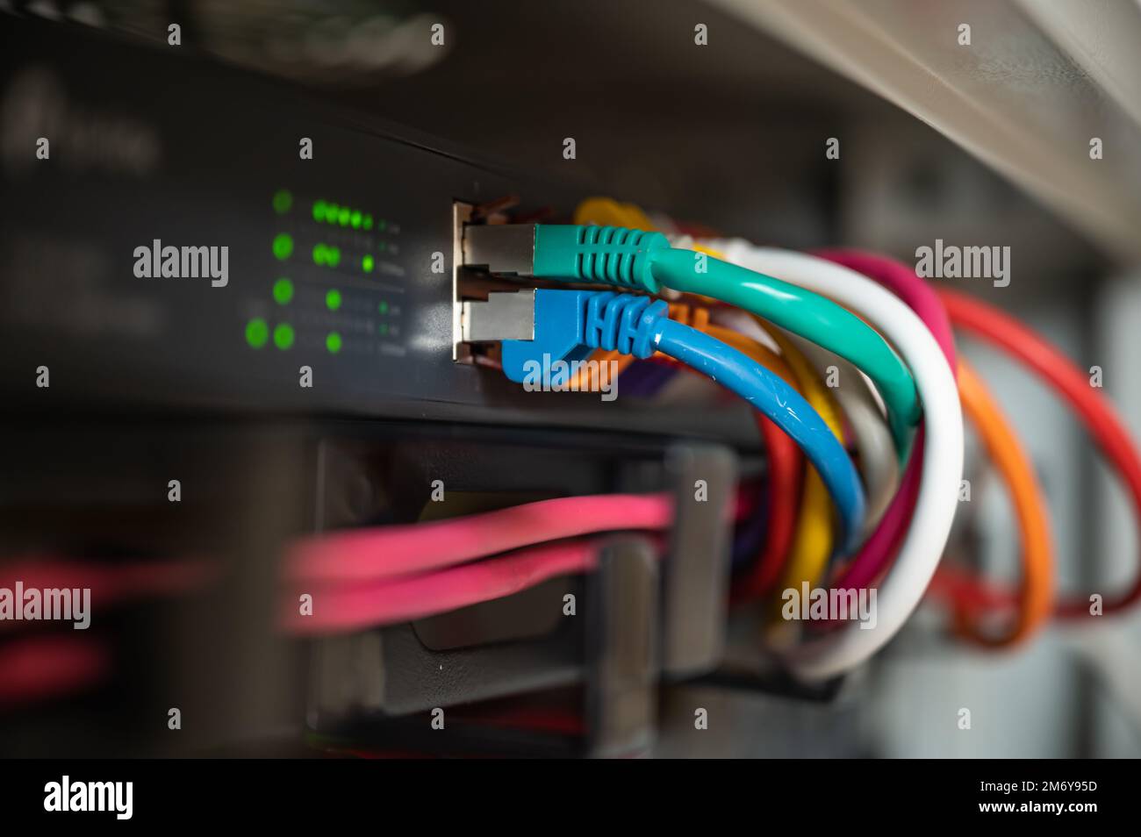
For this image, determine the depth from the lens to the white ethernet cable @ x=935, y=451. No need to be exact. 28 centimeters
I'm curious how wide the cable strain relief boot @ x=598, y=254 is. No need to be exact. 1 centimeter
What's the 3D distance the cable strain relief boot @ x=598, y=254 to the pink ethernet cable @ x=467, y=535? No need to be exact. 6 centimeters
